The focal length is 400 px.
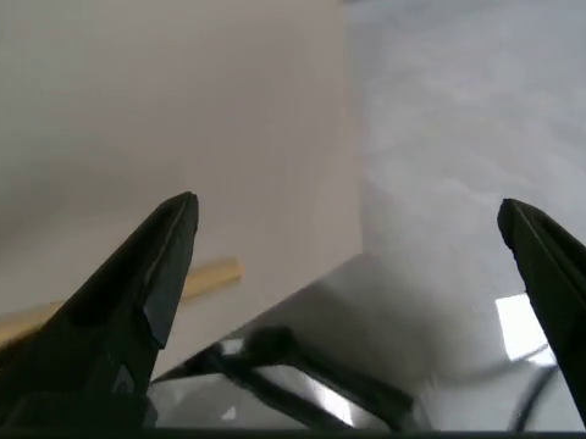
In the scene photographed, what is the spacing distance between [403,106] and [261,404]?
524 mm

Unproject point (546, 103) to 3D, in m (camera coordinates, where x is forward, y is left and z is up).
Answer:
(0.609, -0.408, 0.188)

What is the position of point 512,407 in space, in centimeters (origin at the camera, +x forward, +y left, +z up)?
(64.7, -37.2, -32.1)

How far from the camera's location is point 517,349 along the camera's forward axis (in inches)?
25.17

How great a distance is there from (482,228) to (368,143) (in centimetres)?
24.7

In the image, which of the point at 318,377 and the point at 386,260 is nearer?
the point at 318,377

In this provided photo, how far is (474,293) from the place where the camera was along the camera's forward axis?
2.154ft

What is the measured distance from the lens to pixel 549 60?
60.9cm

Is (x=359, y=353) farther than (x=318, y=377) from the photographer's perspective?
Yes

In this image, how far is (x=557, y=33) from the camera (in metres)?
0.61

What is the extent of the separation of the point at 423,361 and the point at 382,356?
7.2cm

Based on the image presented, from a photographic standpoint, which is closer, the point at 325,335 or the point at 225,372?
the point at 225,372

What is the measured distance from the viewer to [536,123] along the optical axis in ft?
2.02

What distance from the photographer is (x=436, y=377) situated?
0.69m

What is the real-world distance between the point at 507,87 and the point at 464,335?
426 millimetres

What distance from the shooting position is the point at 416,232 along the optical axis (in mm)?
684

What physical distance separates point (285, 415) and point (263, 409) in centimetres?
3.0

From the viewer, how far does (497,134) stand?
2.081ft

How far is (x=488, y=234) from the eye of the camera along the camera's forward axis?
0.64 m

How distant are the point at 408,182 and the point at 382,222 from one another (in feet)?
0.28

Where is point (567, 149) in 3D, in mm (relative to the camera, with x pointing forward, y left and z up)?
(601, -438, 112)
